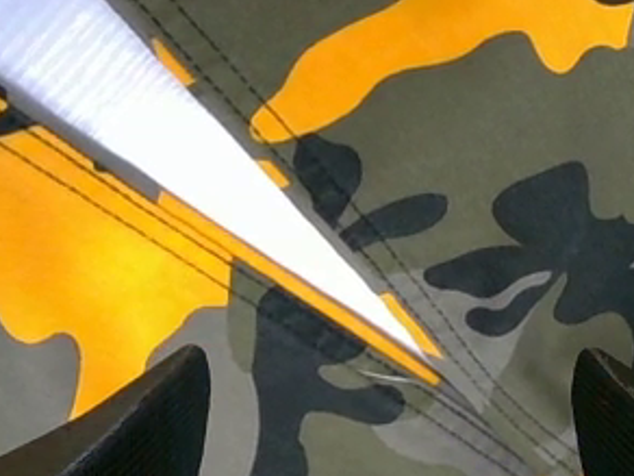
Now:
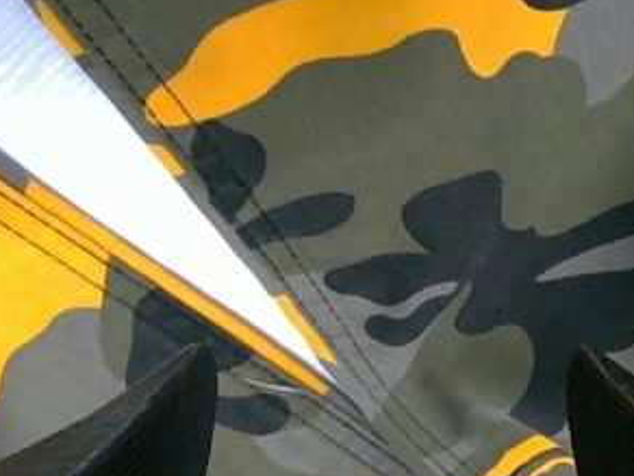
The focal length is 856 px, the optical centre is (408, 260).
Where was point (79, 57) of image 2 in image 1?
[190, 86]
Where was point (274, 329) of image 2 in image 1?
[385, 322]
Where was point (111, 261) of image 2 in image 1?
[235, 262]
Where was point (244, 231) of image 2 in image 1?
[346, 235]
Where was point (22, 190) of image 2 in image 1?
[155, 200]
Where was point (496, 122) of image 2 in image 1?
[576, 115]
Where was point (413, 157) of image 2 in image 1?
[499, 154]
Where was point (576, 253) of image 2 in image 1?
out of view
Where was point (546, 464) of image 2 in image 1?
out of view
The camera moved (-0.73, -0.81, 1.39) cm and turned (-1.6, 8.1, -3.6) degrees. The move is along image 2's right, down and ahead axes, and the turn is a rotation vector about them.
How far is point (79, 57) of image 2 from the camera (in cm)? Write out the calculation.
In image 1: (190, 86)
Lens distortion: small
Corrected for the turn = (190, 86) rotated by (1.6, -8.1, 3.6) degrees = (67, 34)
Shift in y = 34 - 57 = -23 px
Pixels from centre = 34 - 260 = -226 px
Depth = (focal length * move down - pixels from centre * move ahead) / shift = (856 * (-0.81) - (-226) * 1.39) / (-23) = (-693.36 - (-314.14)) / (-23) = -379.22 / (-23) = 16.5 cm
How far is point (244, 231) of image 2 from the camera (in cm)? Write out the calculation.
In image 1: (346, 235)
Lens distortion: small
Corrected for the turn = (346, 235) rotated by (1.6, -8.1, 3.6) degrees = (225, 202)
Shift in y = 202 - 231 = -29 px
Pixels from centre = 202 - 260 = -58 px
Depth = (focal length * move down - pixels from centre * move ahead) / shift = (856 * (-0.81) - (-58) * 1.39) / (-29) = (-693.36 - (-80.62)) / (-29) = -612.74 / (-29) = 21.1 cm
